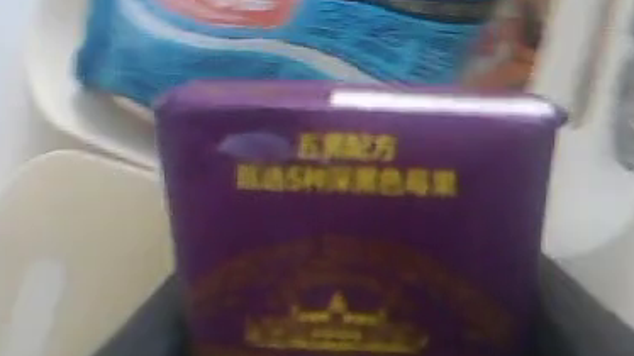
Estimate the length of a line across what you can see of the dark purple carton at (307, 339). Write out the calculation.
Real size: about 4.0 cm
Opposite edges: (189, 339), (526, 339)
Apparent size = 526 - 189 = 337 px
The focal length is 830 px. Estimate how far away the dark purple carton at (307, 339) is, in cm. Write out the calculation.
Depth = focal length * real size / apparent size = 830 * 4.0 / 337 = 9.9 cm
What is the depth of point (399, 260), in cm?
9.5
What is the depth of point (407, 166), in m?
0.09
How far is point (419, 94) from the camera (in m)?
0.09
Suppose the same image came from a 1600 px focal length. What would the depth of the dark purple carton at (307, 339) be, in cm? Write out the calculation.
Depth = focal length * real size / apparent size = 1600 * 4.0 / 337 = 19.0 cm
